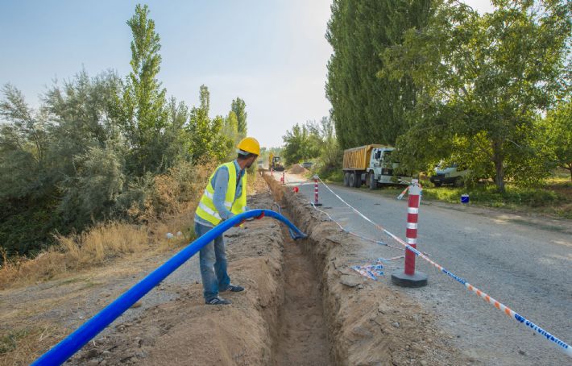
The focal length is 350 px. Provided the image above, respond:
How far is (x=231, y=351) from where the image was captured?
130 inches

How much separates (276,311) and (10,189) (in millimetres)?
19348

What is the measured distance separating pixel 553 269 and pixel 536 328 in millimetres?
3828

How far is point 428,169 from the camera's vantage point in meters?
17.4

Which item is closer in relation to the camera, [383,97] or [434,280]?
[434,280]

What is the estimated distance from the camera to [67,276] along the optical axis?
24.9ft

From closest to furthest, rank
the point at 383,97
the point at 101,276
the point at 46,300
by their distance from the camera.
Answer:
the point at 46,300
the point at 101,276
the point at 383,97

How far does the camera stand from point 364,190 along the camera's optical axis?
20797 millimetres

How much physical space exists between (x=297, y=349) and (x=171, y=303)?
173 centimetres

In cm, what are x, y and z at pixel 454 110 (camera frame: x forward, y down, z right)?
(1383, -287, 664)

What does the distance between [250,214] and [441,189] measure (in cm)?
1749

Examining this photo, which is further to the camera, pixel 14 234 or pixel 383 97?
pixel 383 97

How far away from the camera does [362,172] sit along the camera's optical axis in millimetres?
22797

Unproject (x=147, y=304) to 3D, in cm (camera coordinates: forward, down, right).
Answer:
(449, 155, -177)

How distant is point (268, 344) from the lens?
4035 millimetres

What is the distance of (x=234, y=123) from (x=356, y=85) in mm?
21947

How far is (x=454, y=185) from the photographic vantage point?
20.8 meters

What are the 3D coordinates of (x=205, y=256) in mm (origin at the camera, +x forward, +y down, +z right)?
(3971, 833, -915)

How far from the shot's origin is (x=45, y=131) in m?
19.2

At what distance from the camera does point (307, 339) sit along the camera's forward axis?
15.8 feet

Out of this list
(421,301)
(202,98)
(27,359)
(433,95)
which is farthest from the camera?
(202,98)

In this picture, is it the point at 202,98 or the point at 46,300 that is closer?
the point at 46,300

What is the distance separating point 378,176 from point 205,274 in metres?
17.4
